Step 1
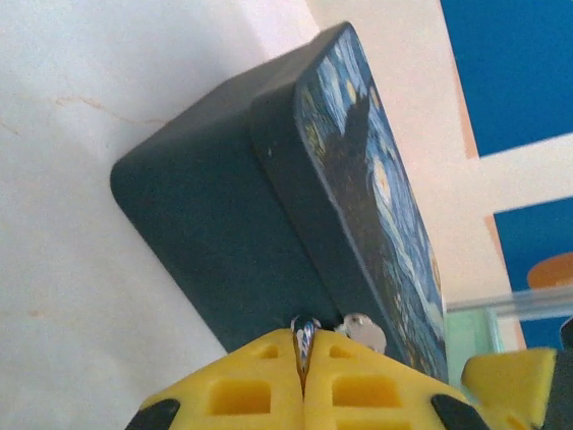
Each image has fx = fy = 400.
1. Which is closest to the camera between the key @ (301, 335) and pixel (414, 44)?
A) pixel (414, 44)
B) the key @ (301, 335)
B
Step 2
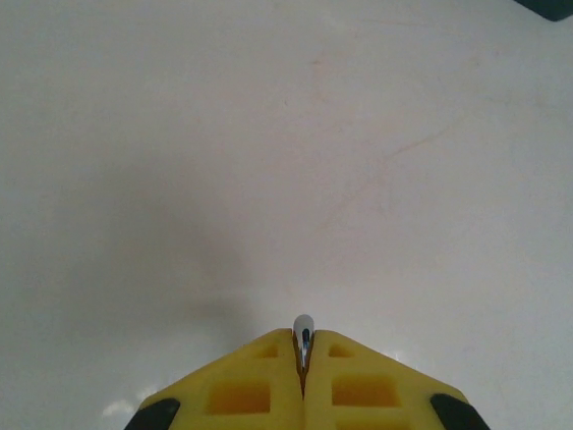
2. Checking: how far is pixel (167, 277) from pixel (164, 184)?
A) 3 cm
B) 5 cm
A
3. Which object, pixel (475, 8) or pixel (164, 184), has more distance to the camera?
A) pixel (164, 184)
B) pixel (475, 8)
B
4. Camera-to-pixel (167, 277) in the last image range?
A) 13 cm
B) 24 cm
A
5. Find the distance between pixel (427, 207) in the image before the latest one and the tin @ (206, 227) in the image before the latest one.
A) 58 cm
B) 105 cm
A
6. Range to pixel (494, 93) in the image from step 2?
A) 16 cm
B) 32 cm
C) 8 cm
A
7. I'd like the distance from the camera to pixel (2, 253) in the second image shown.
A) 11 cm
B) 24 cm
A
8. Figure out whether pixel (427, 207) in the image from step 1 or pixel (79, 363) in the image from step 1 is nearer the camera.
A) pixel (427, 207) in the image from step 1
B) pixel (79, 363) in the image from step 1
B
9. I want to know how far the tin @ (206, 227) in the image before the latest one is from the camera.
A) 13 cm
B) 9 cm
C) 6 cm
A
